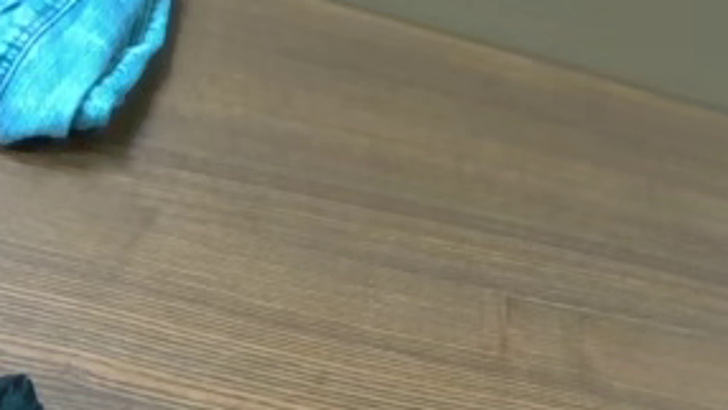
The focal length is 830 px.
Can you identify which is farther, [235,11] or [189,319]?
[235,11]

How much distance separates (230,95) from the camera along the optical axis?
46.8 centimetres

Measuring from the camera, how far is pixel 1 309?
0.319 m

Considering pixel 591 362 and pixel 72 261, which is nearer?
pixel 72 261

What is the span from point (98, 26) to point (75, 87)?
5.0 centimetres

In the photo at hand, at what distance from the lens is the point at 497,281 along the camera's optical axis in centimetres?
39.7

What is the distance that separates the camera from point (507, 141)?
19.85 inches

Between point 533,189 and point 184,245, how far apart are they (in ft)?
0.658

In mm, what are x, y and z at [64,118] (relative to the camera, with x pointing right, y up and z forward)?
(-131, 39, 378)

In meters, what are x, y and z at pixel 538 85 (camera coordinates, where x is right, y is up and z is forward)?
(0.124, 0.085, 0.576)

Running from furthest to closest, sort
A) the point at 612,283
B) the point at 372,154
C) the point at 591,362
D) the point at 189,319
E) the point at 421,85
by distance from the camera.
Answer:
the point at 421,85, the point at 372,154, the point at 612,283, the point at 591,362, the point at 189,319

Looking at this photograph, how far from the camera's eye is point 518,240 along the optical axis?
42.6 cm

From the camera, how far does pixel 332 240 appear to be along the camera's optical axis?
1.288 ft

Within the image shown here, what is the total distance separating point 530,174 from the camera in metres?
0.478

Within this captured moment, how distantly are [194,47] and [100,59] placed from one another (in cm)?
9.8

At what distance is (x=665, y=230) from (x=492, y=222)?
0.112 metres

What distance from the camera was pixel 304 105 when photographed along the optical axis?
479mm

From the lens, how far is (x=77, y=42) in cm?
40.4

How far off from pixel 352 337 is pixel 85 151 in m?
0.157

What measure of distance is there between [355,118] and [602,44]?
22.2 cm

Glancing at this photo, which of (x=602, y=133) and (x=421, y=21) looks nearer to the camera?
(x=602, y=133)

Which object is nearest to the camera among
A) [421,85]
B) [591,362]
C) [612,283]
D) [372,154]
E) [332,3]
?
[591,362]

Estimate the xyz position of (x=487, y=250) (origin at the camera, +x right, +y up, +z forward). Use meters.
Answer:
(0.063, -0.023, 0.415)
